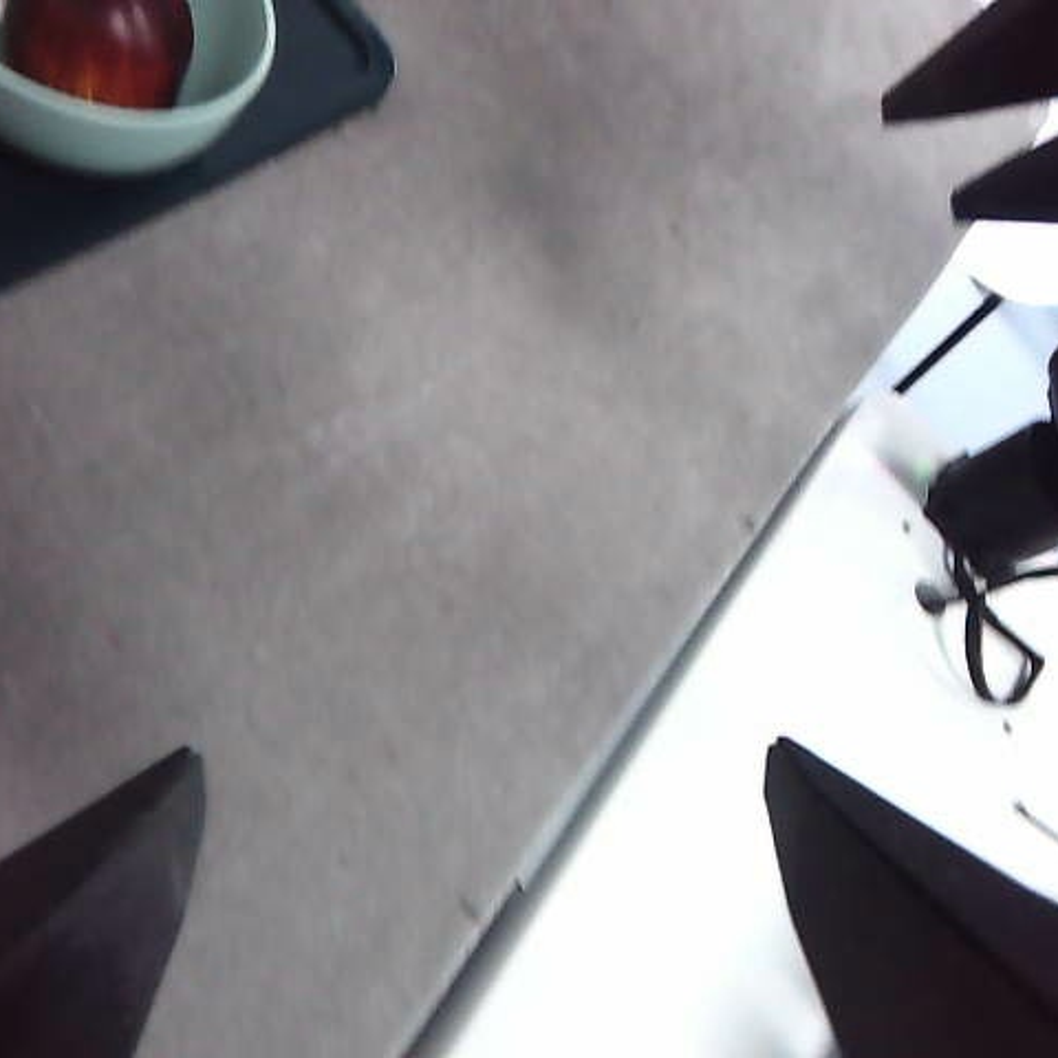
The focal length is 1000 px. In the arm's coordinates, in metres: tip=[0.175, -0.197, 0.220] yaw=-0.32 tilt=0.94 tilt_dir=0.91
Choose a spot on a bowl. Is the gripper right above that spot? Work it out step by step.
Bowl: pixel (153, 137)
Where the gripper would land: (196, 957)
Offset right in the image ≈ -0.057 m
Offset up in the image ≈ 0.232 m
Image right, in the arm's axes = (cos(yaw), sin(yaw)) = (cos(-0.32), sin(-0.32)) = (0.949, -0.315)
Image up, in the arm's axes = (-sin(yaw), cos(yaw)) = (0.315, 0.949)
Move = offset right × image right + offset up × image up = -0.057 × (0.949, -0.315) + 0.232 × (0.315, 0.949) = (0.019, 0.238) m
Goal = tip + move = (0.175, -0.197) + (0.019, 0.238) = (0.194, 0.041) m
Distance to move = √(0.019² + 0.238²) = 0.239 m
Lined up (within 0.02 m)? 0.239 ≥ 0.02, so no
